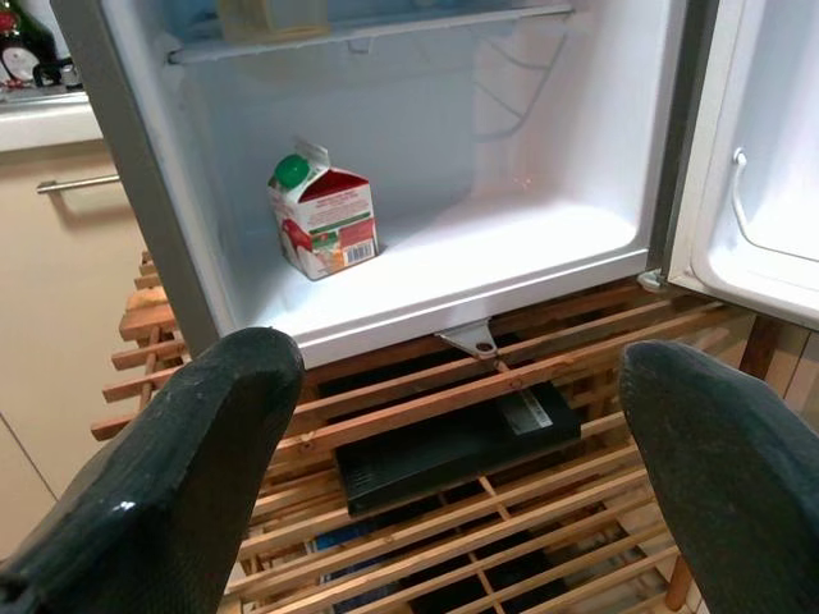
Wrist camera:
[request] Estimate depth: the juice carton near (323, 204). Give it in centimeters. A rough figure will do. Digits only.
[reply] 42
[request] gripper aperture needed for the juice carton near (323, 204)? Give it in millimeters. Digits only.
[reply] 82
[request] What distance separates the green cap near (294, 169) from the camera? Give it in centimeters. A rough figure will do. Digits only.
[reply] 42
